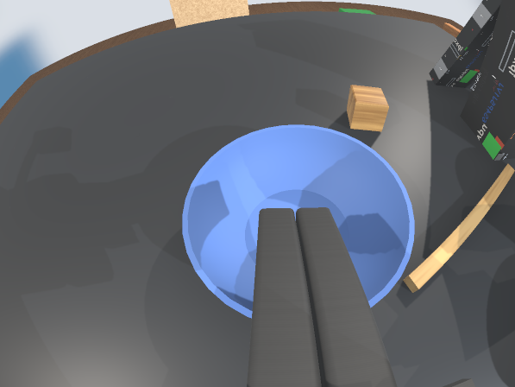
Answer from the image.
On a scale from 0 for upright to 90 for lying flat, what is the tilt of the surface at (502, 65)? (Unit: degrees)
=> 0 deg.
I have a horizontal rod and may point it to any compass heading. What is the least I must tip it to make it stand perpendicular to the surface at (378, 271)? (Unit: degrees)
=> 31 deg.
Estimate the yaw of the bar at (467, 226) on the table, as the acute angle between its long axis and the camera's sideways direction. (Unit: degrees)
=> 28 deg.
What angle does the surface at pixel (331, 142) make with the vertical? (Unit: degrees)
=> 20 deg.
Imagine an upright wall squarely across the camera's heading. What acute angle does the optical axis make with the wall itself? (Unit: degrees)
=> 36 deg.
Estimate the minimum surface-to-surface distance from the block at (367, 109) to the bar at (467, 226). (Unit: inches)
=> 4 in.
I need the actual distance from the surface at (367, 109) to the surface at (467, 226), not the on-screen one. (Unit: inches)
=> 5 in.
